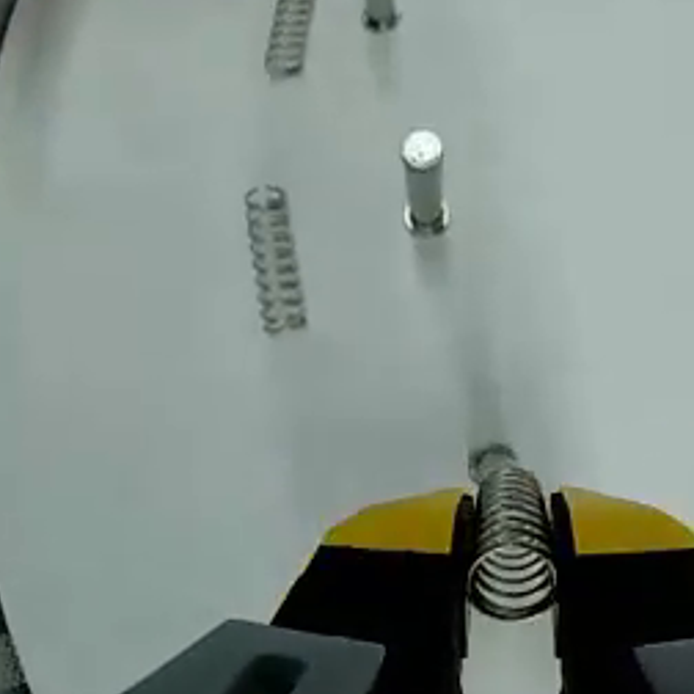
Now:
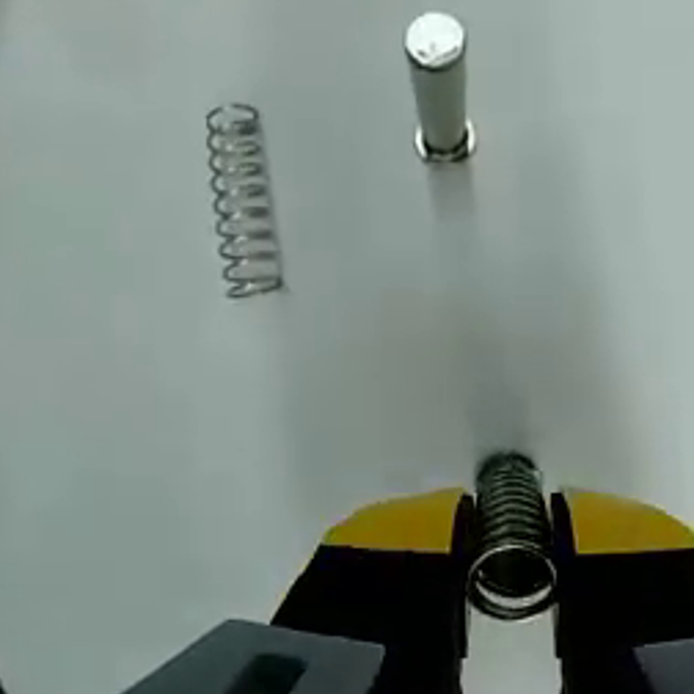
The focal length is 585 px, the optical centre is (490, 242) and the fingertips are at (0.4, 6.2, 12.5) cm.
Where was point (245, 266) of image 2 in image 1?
[277, 308]
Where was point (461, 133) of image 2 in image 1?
[438, 211]
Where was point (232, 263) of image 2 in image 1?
[267, 306]
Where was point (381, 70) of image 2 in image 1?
[377, 162]
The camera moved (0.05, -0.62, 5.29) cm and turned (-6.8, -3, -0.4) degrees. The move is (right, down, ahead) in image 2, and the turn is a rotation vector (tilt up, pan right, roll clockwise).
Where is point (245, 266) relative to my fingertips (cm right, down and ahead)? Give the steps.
In image 1: (277, 308)
Lens distortion: large, but it mostly cancels out here
With the camera's turn undone = (277, 308) rotated by (6.8, 3, 0.4) degrees = (312, 236)
Parallax in x = 312 − 245 = 67 px
Pixels from centre = 312 − 490 = -178 px
Depth = (focal length × move right − pixels from centre × move ahead) / parallax = (585 × 0.05 − (-178) × 5.29) / 67 = (29.25 − (-941.62)) / 67 = 970.87 / 67 = 14.5 cm
Right of the camera ≈ -6.5 cm
Down from the camera ≈ 0.6 cm
From the fingertips = (right, down, depth) − fingertips = (-6.5, 0.6, 14.5) − (0.4, 6.2, 12.5) = (-6.9, -5.6, 2.0) cm
Between the fingers? no
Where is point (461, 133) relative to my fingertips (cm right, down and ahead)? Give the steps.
In image 1: (438, 211)
Lens distortion: too large to triangulate
Estimated depth ≈ 14.3 cm
Right of the camera = (x − centre x) × depth / focal length = (461 − 490) × 14.3 / 585 = -0.7 cm
Down from the camera = (y − centre y) × depth / focal length = (133 − 242) × 14.3 / 585 = -2.7 cm
From the fingertips = (right, down, depth) − fingertips = (-0.7, -2.7, 14.3) − (0.4, 6.2, 12.5) = (-1.1, -8.9, 1.8) cm
Between the fingers? no
